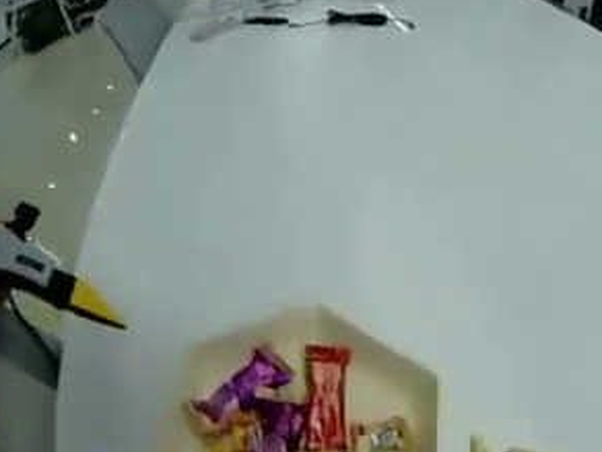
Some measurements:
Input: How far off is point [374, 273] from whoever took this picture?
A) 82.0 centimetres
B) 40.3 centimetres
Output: B
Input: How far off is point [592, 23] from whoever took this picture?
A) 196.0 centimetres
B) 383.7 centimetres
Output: A
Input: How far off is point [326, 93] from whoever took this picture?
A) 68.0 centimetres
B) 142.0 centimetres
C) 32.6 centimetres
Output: A
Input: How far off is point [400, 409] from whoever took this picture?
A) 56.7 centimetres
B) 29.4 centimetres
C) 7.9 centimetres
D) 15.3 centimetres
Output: B
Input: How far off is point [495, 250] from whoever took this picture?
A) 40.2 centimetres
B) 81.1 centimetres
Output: A
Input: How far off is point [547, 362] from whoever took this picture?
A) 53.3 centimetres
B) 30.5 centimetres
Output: B
